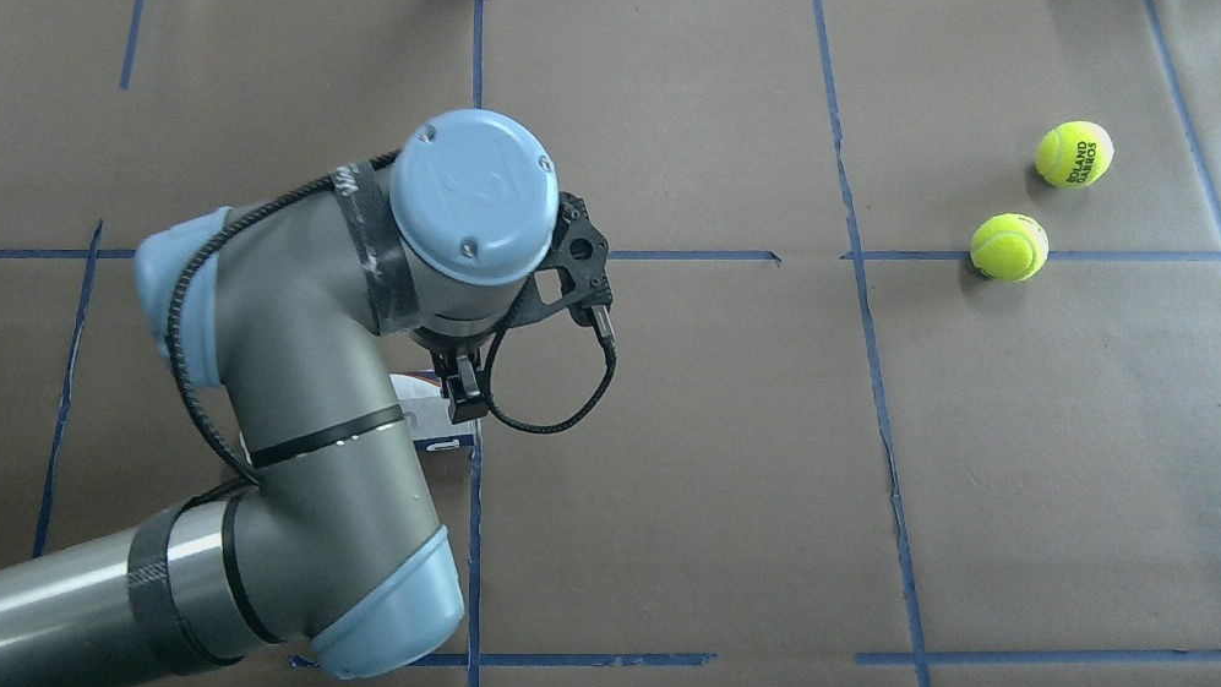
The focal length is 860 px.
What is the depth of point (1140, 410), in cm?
84.0
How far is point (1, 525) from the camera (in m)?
0.793
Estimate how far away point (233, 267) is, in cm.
37.5
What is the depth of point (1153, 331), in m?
0.871
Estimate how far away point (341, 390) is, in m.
0.381
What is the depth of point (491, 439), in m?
0.826
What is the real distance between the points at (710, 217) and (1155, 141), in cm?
51.4
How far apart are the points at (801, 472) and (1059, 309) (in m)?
0.336
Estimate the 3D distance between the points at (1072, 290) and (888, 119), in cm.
26.3
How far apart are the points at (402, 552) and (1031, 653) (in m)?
0.667
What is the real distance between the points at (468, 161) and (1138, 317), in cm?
83.9
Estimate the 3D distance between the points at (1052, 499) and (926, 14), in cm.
58.1
